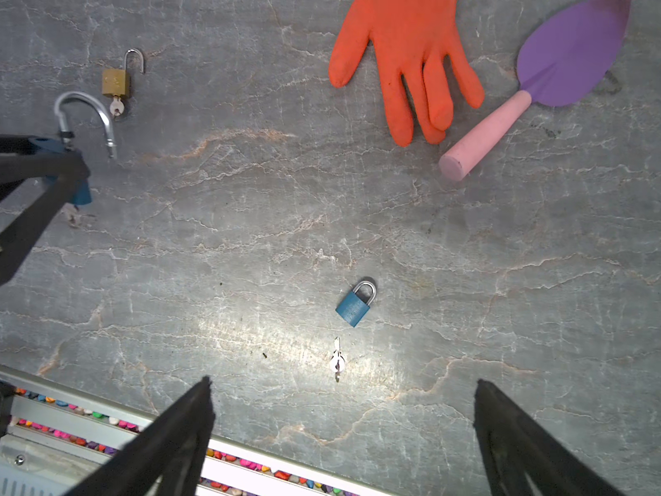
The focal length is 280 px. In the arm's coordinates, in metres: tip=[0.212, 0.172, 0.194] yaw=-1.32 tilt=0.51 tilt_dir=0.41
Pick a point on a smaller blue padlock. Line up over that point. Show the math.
Smaller blue padlock: pixel (353, 307)
Spot straight below the gripper: (355, 301)
Gap right in the picture ≈ -0.002 m
Gap up in the picture ≈ -0.005 m
Picture right, in the arm's axes = (cos(yaw), sin(yaw)) = (cos(-1.32), sin(-1.32)) = (0.248, -0.969)
Picture up, in the arm's axes = (-sin(yaw), cos(yaw)) = (0.969, 0.248)
Move = gap right × picture right + gap up × picture up = -0.002 × (0.248, -0.969) + (-0.005) × (0.969, 0.248) = (-0.005, 0.001) m
Target = tip + move = (0.212, 0.172) + (-0.005, 0.001) = (0.207, 0.173) m
Distance to move = √((-0.005)² + 0.001²) = 0.005 m
Lined up before the move (within 0.02 m)? 0.005 < 0.02, so yes
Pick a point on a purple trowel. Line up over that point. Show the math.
Purple trowel: pixel (568, 54)
Spot straight below the gripper: (355, 301)
Gap right in the picture ≈ 0.196 m
Gap up in the picture ≈ 0.212 m
Picture right, in the arm's axes = (cos(yaw), sin(yaw)) = (cos(-1.32), sin(-1.32)) = (0.248, -0.969)
Picture up, in the arm's axes = (-sin(yaw), cos(yaw)) = (0.969, 0.248)
Move = gap right × picture right + gap up × picture up = 0.196 × (0.248, -0.969) + 0.212 × (0.969, 0.248) = (0.254, -0.137) m
Target = tip + move = (0.212, 0.172) + (0.254, -0.137) = (0.466, 0.035) m
Distance to move = √(0.254² + (-0.137)²) = 0.289 m
Lined up before the move (within 0.02 m)? 0.289 ≥ 0.02, so no
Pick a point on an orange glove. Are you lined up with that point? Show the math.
Orange glove: pixel (411, 28)
Spot straight below the gripper: (355, 301)
Gap right in the picture ≈ 0.053 m
Gap up in the picture ≈ 0.236 m
Picture right, in the arm's axes = (cos(yaw), sin(yaw)) = (cos(-1.32), sin(-1.32)) = (0.248, -0.969)
Picture up, in the arm's axes = (-sin(yaw), cos(yaw)) = (0.969, 0.248)
Move = gap right × picture right + gap up × picture up = 0.053 × (0.248, -0.969) + 0.236 × (0.969, 0.248) = (0.242, 0.007) m
Target = tip + move = (0.212, 0.172) + (0.242, 0.007) = (0.454, 0.179) m
Distance to move = √(0.242² + 0.007²) = 0.242 m
Lined up (within 0.02 m)? 0.242 ≥ 0.02, so no
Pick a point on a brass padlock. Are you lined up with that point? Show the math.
Brass padlock: pixel (113, 76)
Spot straight below the gripper: (355, 301)
Gap right in the picture ≈ -0.250 m
Gap up in the picture ≈ 0.217 m
Picture right, in the arm's axes = (cos(yaw), sin(yaw)) = (cos(-1.32), sin(-1.32)) = (0.248, -0.969)
Picture up, in the arm's axes = (-sin(yaw), cos(yaw)) = (0.969, 0.248)
Move = gap right × picture right + gap up × picture up = -0.250 × (0.248, -0.969) + 0.217 × (0.969, 0.248) = (0.148, 0.296) m
Target = tip + move = (0.212, 0.172) + (0.148, 0.296) = (0.360, 0.468) m
Distance to move = √(0.148² + 0.296²) = 0.331 m
Lined up (within 0.02 m)? 0.331 ≥ 0.02, so no
